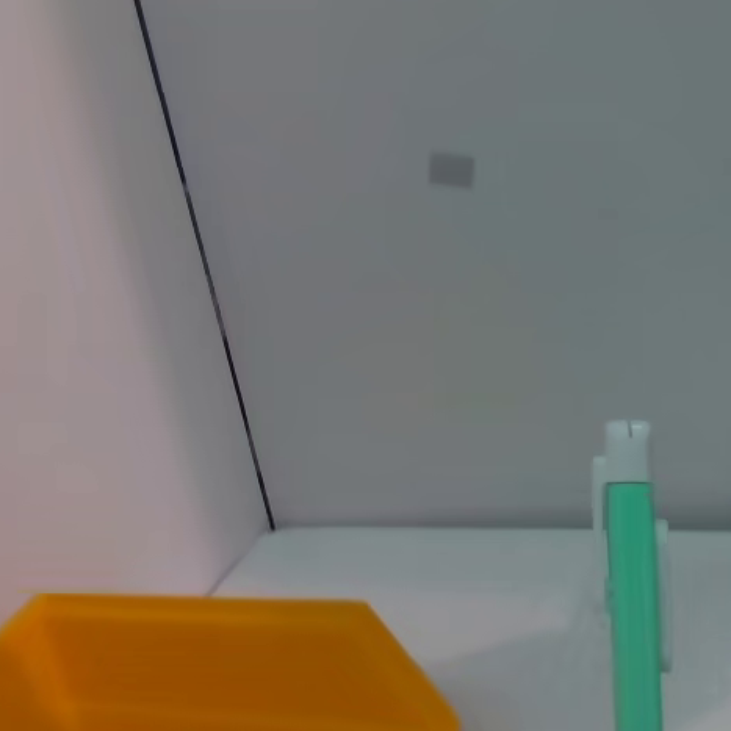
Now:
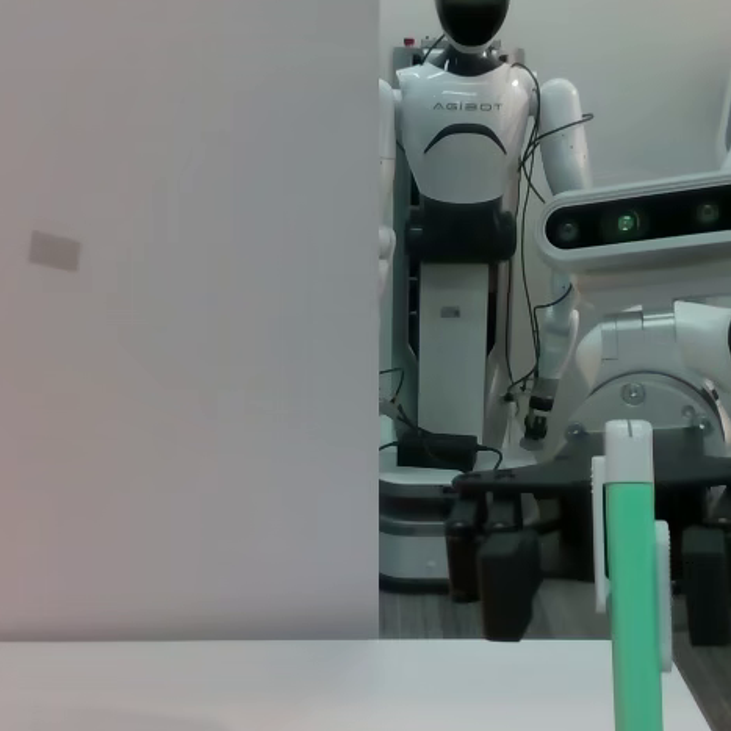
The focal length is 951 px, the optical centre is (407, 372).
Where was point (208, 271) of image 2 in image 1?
[600, 168]
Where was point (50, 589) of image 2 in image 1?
[478, 482]
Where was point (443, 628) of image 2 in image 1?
out of view
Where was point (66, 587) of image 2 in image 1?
[492, 480]
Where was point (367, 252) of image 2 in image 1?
out of view
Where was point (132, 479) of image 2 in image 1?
[541, 380]
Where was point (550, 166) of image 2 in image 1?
out of view
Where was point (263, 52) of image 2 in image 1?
out of view
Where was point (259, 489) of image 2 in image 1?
[667, 383]
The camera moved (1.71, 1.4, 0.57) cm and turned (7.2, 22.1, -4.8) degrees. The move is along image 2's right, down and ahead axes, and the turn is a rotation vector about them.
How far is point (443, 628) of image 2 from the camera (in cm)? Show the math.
In image 1: out of view, so can't triangulate
Depth by eye ≈ 207.9 cm
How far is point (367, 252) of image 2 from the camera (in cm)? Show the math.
In image 1: out of view, so can't triangulate
Depth by eye ≈ 60.7 cm
